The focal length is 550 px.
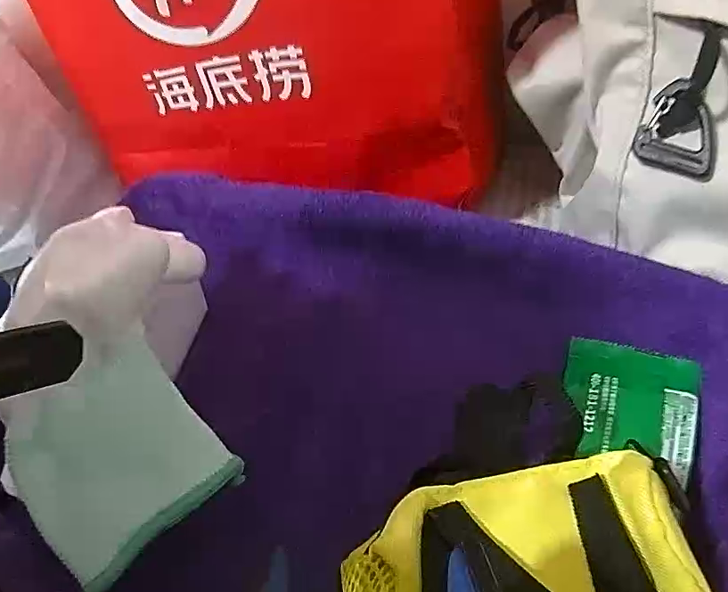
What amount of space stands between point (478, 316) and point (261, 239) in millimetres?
118

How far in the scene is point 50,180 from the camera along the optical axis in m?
0.317

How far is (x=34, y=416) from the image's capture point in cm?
14.9

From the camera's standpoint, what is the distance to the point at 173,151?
296mm

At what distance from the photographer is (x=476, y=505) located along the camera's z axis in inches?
6.05

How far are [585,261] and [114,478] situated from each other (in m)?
0.191

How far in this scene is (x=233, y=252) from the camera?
283mm

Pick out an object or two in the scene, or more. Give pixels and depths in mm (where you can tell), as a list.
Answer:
- yellow mesh pouch (543,570)
- green tag (633,400): 184 mm
- glove (116,418): 164 mm
- towel (374,311): 242 mm

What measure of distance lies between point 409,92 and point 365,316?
0.332ft

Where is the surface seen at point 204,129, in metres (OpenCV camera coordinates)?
(-0.083, -0.092, 0.277)

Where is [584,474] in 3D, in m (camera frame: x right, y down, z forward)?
(0.069, 0.053, 0.153)

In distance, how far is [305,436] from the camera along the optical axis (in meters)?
0.202

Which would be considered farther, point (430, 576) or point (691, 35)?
point (691, 35)

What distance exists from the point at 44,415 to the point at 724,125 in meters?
0.259

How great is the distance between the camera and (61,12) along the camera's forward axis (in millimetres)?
238

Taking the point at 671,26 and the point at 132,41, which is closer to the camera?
the point at 671,26

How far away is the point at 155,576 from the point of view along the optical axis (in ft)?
0.556

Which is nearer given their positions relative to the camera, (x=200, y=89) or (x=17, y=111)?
(x=200, y=89)
